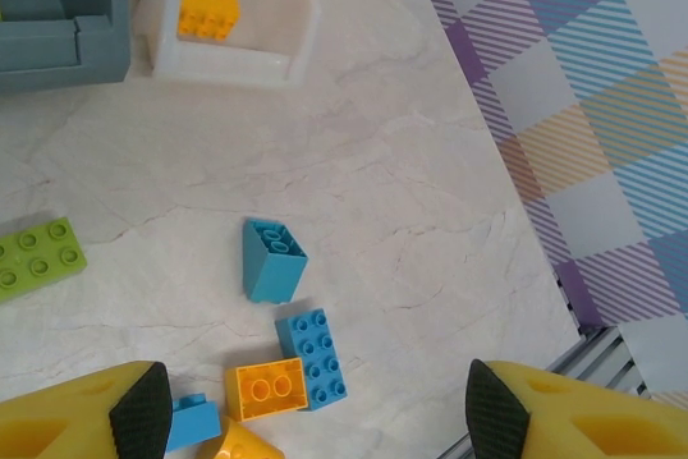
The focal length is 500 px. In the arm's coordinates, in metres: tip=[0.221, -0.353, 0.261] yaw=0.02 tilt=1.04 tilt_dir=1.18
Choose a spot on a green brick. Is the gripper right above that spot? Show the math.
Green brick: pixel (10, 266)
Going straight down, the gripper lands at: (68, 426)
Offset right in the picture ≈ -0.047 m
Offset up in the picture ≈ 0.076 m
Picture right, in the arm's axes = (cos(yaw), sin(yaw)) = (cos(0.02), sin(0.02)) = (1.000, 0.020)
Picture up, in the arm's axes = (-sin(yaw), cos(yaw)) = (-0.020, 1.000)
Move = offset right × picture right + offset up × picture up = -0.047 × (1.000, 0.020) + 0.076 × (-0.020, 1.000) = (-0.049, 0.075) m
Target = tip + move = (0.221, -0.353) + (-0.049, 0.075) = (0.172, -0.278) m
Distance to move = √((-0.049)² + 0.075²) = 0.090 m
Lined up (within 0.02 m)? 0.090 ≥ 0.02, so no
